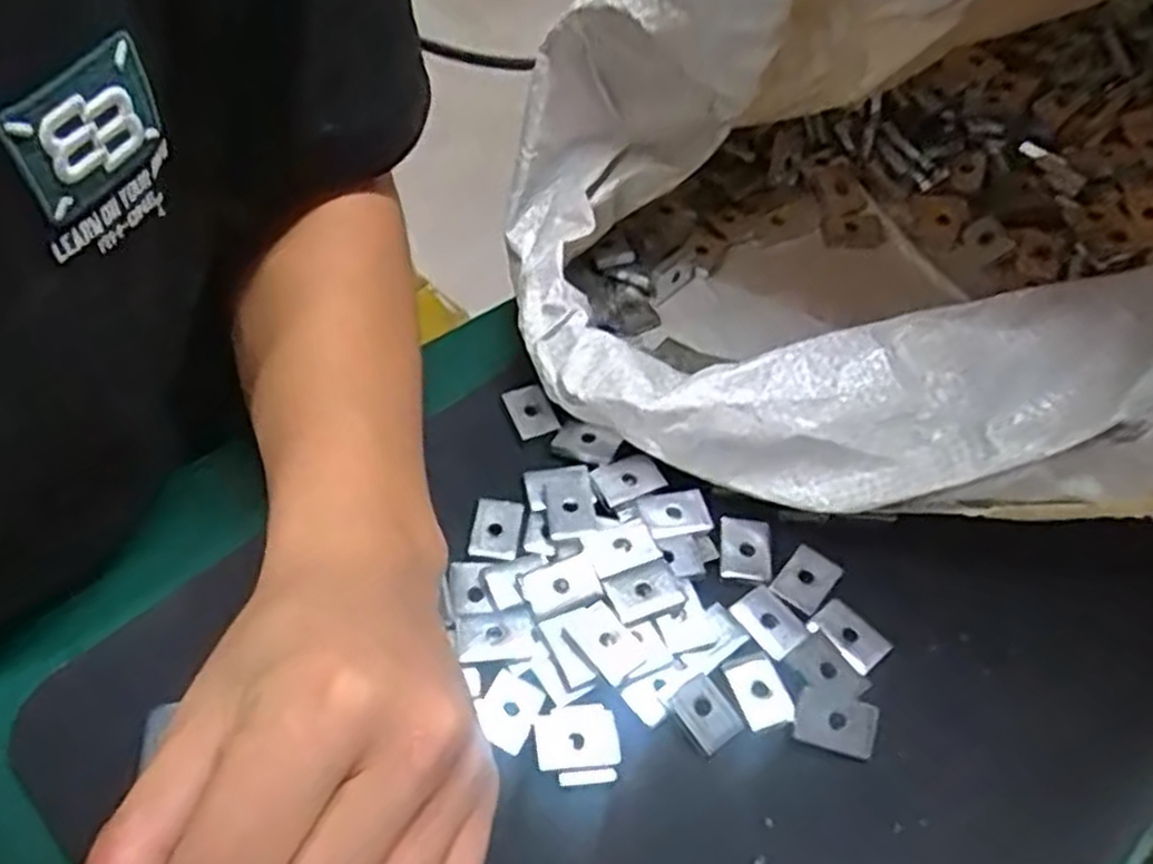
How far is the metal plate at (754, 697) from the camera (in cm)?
32.3
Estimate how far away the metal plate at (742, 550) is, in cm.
35.9
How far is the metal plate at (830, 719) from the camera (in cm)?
31.5
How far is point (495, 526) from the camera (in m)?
0.355
